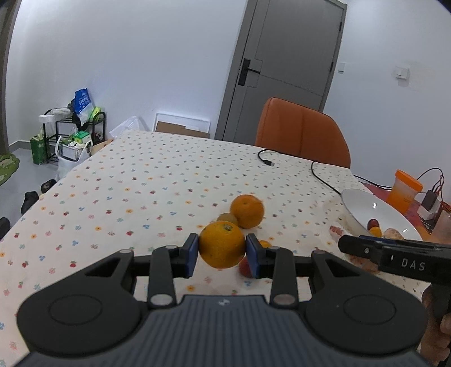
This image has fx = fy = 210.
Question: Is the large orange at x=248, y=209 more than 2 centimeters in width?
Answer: yes

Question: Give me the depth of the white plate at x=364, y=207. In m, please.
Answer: around 0.357 meters

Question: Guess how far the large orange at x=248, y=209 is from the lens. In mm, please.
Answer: around 243 millimeters

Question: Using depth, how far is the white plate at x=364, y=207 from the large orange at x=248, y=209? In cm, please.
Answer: around 28.1 centimeters

